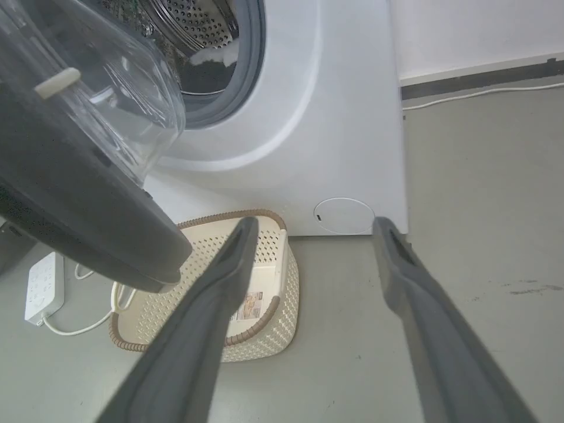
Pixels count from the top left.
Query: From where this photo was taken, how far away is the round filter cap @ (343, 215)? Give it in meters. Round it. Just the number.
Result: 0.53
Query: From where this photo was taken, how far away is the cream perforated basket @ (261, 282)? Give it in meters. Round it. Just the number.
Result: 0.60
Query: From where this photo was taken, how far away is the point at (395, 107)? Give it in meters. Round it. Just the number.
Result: 0.34
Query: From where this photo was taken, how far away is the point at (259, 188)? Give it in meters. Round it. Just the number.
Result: 0.52
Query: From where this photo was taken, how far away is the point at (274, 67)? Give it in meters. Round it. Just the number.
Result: 0.36
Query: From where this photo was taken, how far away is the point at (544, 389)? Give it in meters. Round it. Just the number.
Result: 0.34
